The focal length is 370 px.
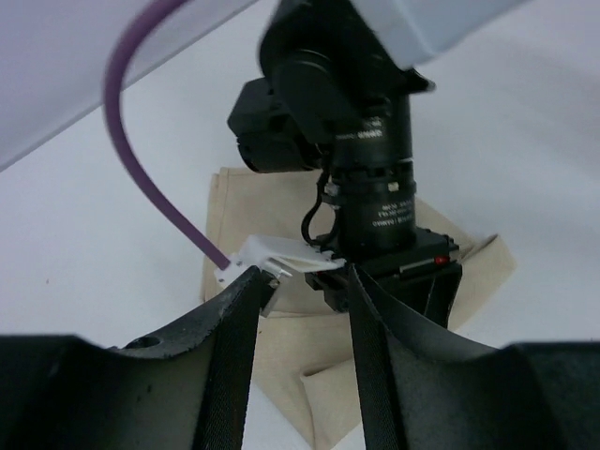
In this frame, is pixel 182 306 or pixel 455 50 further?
pixel 455 50

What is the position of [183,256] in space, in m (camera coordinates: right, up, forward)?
(-0.130, -0.032, 0.390)

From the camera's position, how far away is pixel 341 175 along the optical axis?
0.23 meters

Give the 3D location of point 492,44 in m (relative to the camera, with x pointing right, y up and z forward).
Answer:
(0.232, 0.226, 0.451)

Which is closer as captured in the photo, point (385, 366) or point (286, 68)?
point (385, 366)

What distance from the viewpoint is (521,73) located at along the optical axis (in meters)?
0.42

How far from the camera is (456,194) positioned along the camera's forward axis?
37.1 centimetres

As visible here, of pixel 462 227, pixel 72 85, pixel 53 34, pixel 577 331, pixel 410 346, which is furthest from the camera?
pixel 72 85

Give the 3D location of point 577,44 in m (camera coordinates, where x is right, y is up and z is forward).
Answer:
(0.321, 0.215, 0.430)

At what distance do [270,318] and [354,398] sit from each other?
101 mm

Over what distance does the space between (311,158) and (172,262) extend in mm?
216

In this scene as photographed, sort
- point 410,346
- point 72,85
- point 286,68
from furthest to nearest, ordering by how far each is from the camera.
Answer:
point 72,85
point 286,68
point 410,346

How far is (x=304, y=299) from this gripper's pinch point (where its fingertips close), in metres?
0.20

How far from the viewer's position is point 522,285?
12.70 inches

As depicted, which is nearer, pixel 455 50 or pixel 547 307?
pixel 547 307

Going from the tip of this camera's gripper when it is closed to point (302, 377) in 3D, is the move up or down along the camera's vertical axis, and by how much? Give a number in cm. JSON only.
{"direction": "down", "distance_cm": 11.1}

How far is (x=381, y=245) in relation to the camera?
0.795ft

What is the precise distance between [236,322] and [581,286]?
1.108 ft

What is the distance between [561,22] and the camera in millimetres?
449

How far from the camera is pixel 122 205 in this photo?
435mm

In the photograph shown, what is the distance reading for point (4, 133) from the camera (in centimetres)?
47.7

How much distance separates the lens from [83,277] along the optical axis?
0.40 metres

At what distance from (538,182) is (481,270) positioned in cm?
11.4

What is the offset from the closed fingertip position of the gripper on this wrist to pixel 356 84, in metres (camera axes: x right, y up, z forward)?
(0.028, 0.090, 0.035)

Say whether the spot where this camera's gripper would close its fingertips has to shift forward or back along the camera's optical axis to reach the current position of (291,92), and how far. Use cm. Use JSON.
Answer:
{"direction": "forward", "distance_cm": 2.9}

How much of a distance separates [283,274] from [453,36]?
0.16 metres
